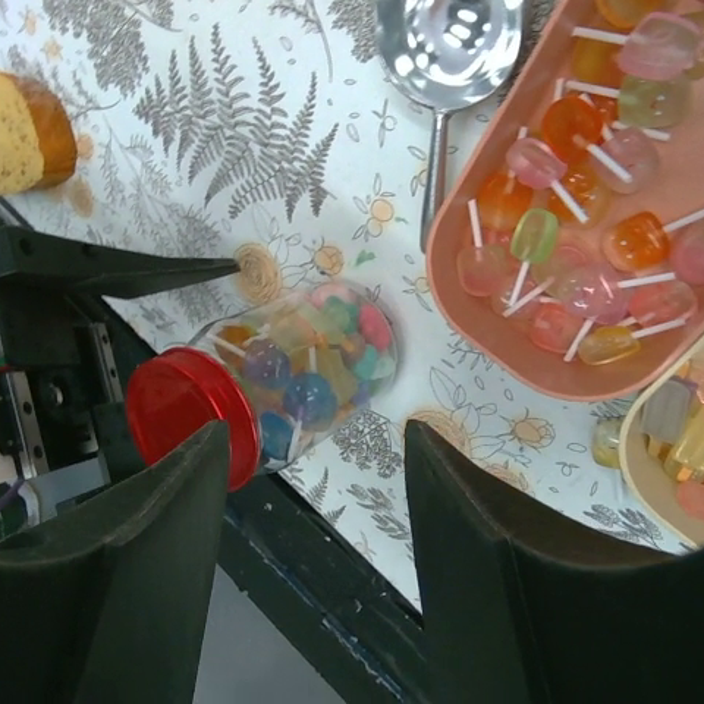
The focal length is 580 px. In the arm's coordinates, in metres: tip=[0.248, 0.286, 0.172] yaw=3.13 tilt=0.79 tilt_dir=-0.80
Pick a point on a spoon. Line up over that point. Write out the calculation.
Spoon: pixel (449, 52)
Spot straight below the gripper: (492, 320)
Offset right in the picture ~ -0.030 m
Offset up in the picture ~ 0.107 m
Picture right, in the arm's axes = (cos(yaw), sin(yaw)) = (cos(3.13), sin(3.13)) = (-1.000, 0.012)
Picture up, in the arm's axes = (-sin(yaw), cos(yaw)) = (-0.012, -1.000)
Move = offset right * picture right + offset up * picture up = -0.030 * (-1.000, 0.012) + 0.107 * (-0.012, -1.000) = (0.029, -0.107) m
New position = tip + move = (0.248, 0.286) + (0.029, -0.107) = (0.277, 0.179) m
Length of the move = sqrt(0.029**2 + (-0.107)**2) = 0.111 m
Already lined up (within 0.02 m)? 0.111 >= 0.02, so no
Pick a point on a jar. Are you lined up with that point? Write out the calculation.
Jar: pixel (283, 370)
Spot straight below the gripper: (492, 320)
Offset right in the picture ~ -0.070 m
Offset up in the picture ~ -0.022 m
Picture right, in the arm's axes = (cos(yaw), sin(yaw)) = (cos(3.13), sin(3.13)) = (-1.000, 0.012)
Picture up, in the arm's axes = (-sin(yaw), cos(yaw)) = (-0.012, -1.000)
Move = offset right * picture right + offset up * picture up = -0.070 * (-1.000, 0.012) + (-0.022) * (-0.012, -1.000) = (0.070, 0.021) m
New position = tip + move = (0.248, 0.286) + (0.070, 0.021) = (0.318, 0.307) m
Length of the move = sqrt(0.070**2 + 0.021**2) = 0.073 m
Lined up (within 0.02 m)? 0.073 >= 0.02, so no
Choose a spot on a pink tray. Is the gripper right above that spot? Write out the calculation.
Pink tray: pixel (700, 172)
Spot straight below the gripper: (492, 320)
Offset right in the picture ~ 0.064 m
Offset up in the picture ~ 0.062 m
Picture right, in the arm's axes = (cos(yaw), sin(yaw)) = (cos(3.13), sin(3.13)) = (-1.000, 0.012)
Picture up, in the arm's axes = (-sin(yaw), cos(yaw)) = (-0.012, -1.000)
Move = offset right * picture right + offset up * picture up = 0.064 * (-1.000, 0.012) + 0.062 * (-0.012, -1.000) = (-0.065, -0.061) m
New position = tip + move = (0.248, 0.286) + (-0.065, -0.061) = (0.183, 0.225) m
Length of the move = sqrt((-0.065)**2 + (-0.061)**2) = 0.089 m
Lined up (within 0.02 m)? 0.089 >= 0.02, so no
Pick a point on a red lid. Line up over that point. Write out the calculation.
Red lid: pixel (182, 389)
Spot straight below the gripper: (492, 320)
Offset right in the picture ~ -0.088 m
Offset up in the picture ~ -0.021 m
Picture right, in the arm's axes = (cos(yaw), sin(yaw)) = (cos(3.13), sin(3.13)) = (-1.000, 0.012)
Picture up, in the arm's axes = (-sin(yaw), cos(yaw)) = (-0.012, -1.000)
Move = offset right * picture right + offset up * picture up = -0.088 * (-1.000, 0.012) + (-0.021) * (-0.012, -1.000) = (0.088, 0.020) m
New position = tip + move = (0.248, 0.286) + (0.088, 0.020) = (0.336, 0.306) m
Length of the move = sqrt(0.088**2 + 0.020**2) = 0.090 m
Already lined up (within 0.02 m)? 0.090 >= 0.02, so no
